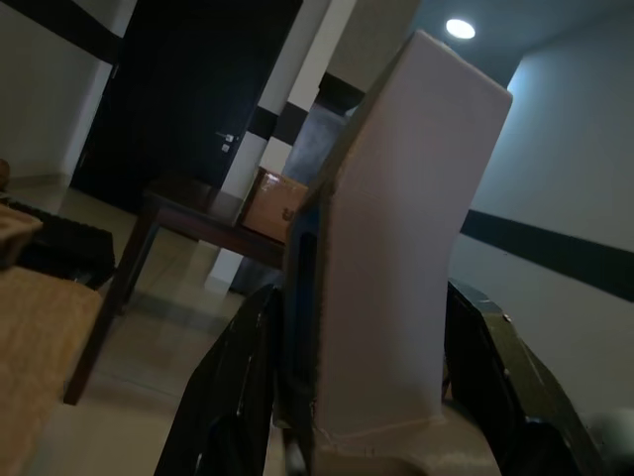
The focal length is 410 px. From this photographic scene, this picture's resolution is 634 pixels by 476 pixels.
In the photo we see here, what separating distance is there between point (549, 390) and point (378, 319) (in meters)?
0.03

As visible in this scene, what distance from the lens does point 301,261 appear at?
83 mm

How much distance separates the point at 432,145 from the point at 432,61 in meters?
0.02

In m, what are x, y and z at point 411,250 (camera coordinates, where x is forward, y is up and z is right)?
(0.075, -0.003, 0.017)

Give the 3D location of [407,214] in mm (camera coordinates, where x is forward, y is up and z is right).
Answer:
(75, 4, 16)

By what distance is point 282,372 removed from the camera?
86 mm

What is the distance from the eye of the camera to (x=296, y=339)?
8.2 cm

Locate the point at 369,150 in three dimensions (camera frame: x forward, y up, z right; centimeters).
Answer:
(7.3, 1.5, 0.9)

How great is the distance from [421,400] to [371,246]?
3.1 cm

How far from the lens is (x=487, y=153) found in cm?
8.3

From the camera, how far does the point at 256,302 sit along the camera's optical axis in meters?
0.09

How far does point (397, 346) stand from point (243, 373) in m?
0.03

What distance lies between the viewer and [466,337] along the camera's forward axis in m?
0.08

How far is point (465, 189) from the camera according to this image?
0.08 meters

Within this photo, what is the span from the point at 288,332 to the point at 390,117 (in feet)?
0.16

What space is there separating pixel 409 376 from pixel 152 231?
1022mm

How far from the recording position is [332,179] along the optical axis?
0.232 ft

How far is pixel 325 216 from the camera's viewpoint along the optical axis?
0.230 feet
